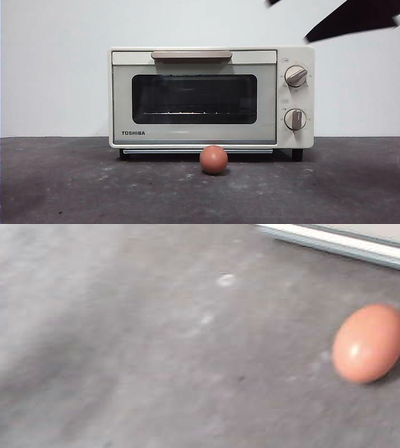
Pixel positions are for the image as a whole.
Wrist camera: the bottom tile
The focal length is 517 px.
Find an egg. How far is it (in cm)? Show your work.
Location: (370, 344)
Edge pixels: (344, 379), (393, 306)
Apparent span = √((393 − 344)² + (379 − 306)²) = 88 px
Actual span ≈ 6.0 cm
Depth = focal length × actual span / apparent span = 517 × 6.0 / 88 = 35.2 cm
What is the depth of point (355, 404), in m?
0.358
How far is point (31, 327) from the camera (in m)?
0.565
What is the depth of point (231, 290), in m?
0.472
